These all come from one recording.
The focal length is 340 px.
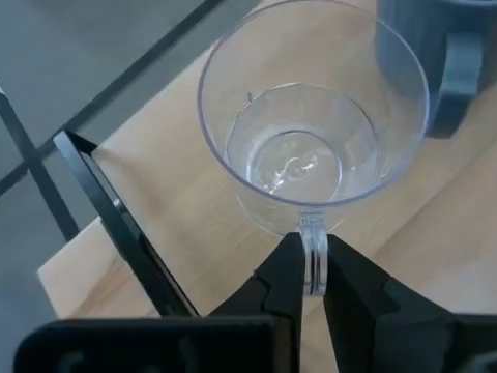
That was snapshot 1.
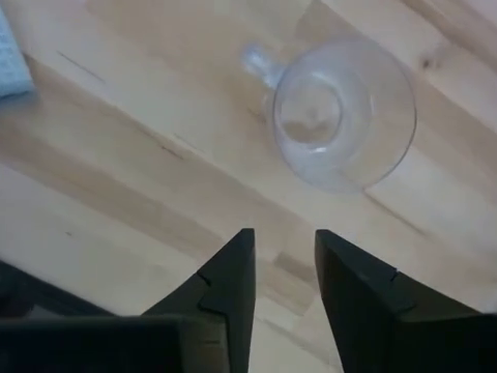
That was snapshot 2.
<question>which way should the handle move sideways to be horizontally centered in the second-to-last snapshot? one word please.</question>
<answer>Left</answer>
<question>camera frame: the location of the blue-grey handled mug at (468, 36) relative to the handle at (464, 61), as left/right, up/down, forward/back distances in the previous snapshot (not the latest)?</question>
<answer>Right: 0.003 m, up: 0.011 m, forward: 0.002 m</answer>
